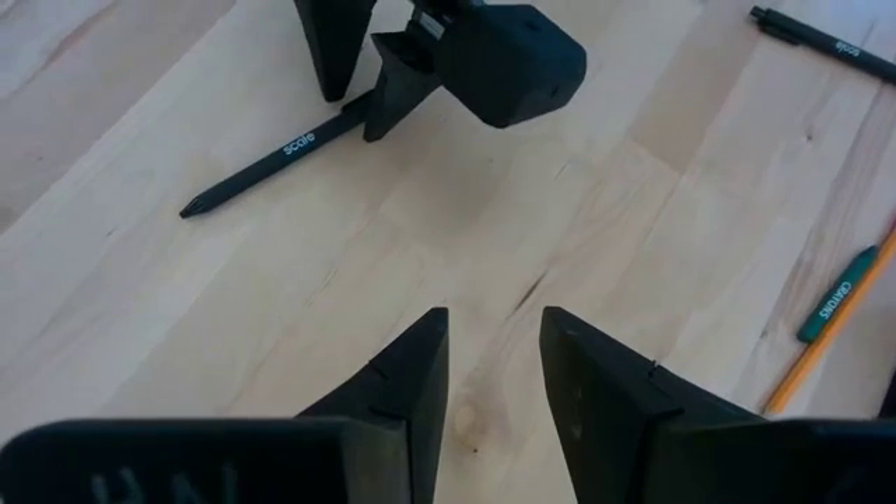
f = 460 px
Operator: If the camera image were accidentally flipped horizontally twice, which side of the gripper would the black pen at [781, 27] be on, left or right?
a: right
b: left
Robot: a
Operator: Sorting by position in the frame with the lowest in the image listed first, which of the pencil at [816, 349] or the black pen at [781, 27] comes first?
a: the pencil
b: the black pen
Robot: a
